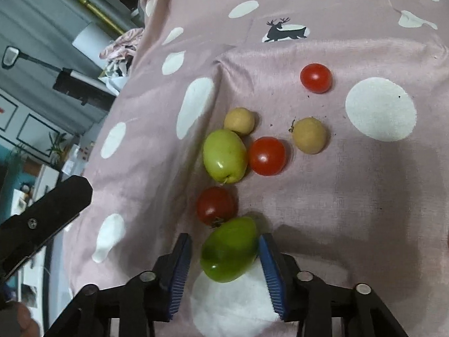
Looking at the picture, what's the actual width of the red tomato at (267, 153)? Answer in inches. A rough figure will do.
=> 1in.
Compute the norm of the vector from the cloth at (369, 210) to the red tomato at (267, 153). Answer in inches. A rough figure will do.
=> 3in.
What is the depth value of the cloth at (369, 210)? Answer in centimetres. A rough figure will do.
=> 11cm.
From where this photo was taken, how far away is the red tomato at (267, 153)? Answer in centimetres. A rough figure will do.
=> 14cm.
